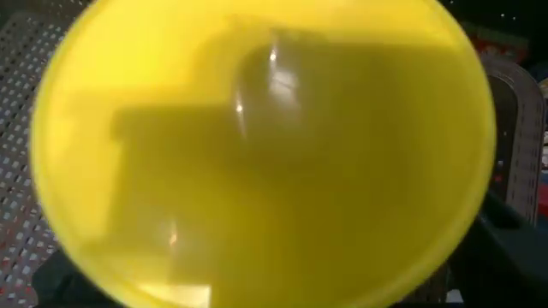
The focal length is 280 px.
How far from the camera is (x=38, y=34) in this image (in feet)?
0.921

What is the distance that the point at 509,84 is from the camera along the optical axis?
7.23 inches

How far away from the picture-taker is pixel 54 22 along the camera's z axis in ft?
0.917

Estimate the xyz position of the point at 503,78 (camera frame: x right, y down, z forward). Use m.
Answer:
(0.153, -0.053, 0.184)

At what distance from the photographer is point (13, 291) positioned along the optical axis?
225mm

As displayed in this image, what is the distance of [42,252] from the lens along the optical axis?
233mm

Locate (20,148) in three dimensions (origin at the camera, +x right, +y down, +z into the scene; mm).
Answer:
(-229, -9, 253)

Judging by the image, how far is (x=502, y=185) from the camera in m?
0.170

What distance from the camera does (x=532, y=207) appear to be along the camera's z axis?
0.161 metres

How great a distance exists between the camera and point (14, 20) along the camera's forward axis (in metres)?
0.286
